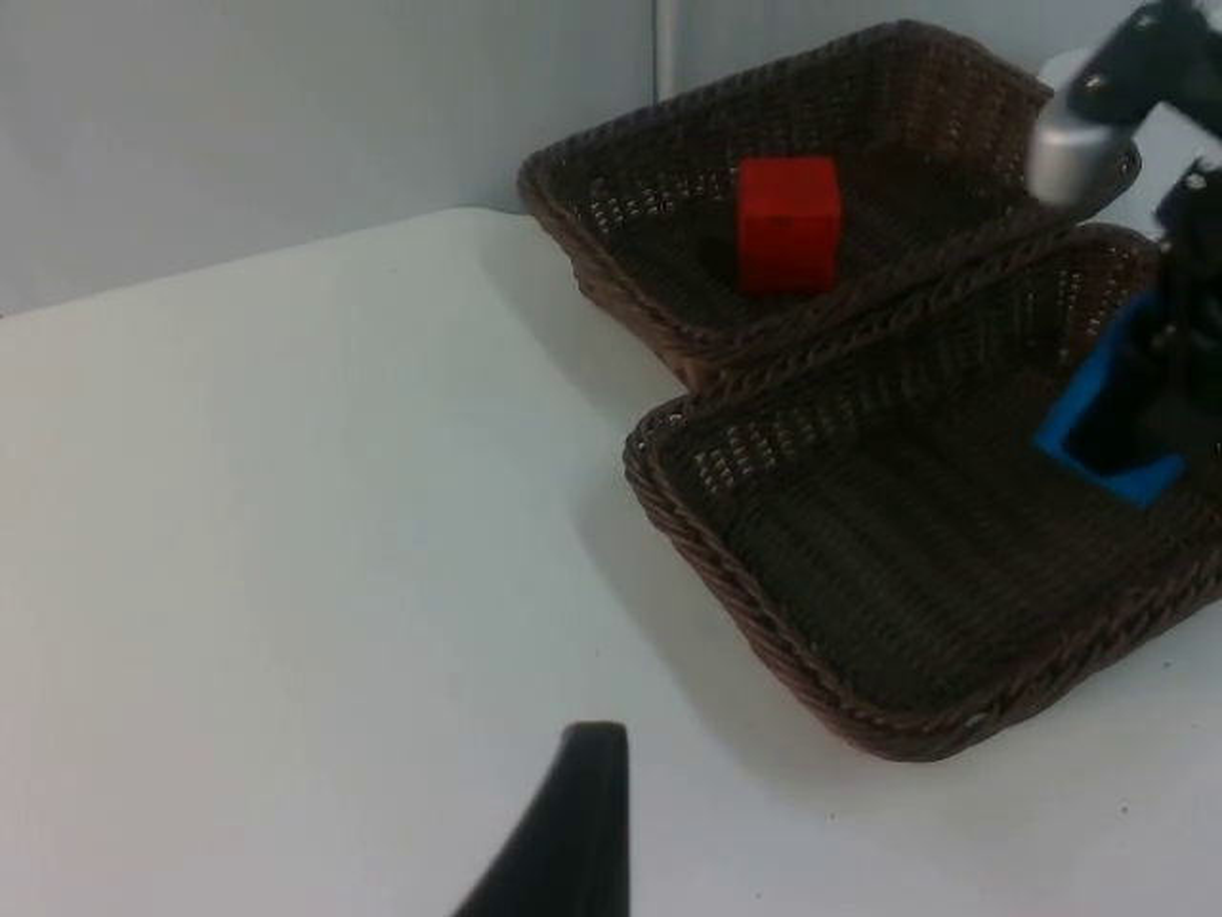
Query: Which vertical direction in the frame gets the blue cube at (1140, 480) over to the red cube at (787, 224)?
Result: up
Query: The red cube at (787, 224): which way does the blue cube at (1140, 480) have to move to get there, right or left?
Result: left
Query: With an aperture of 8.9 centimeters, is the gripper too narrow for the red cube at (787, 224)?
Result: Nope
